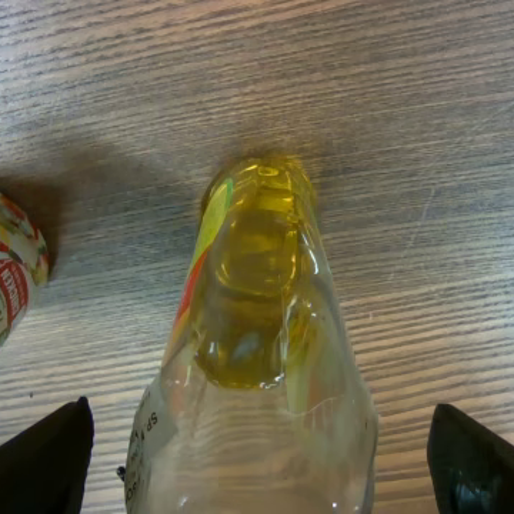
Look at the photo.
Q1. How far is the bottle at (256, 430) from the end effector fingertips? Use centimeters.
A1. About 2.1 cm.

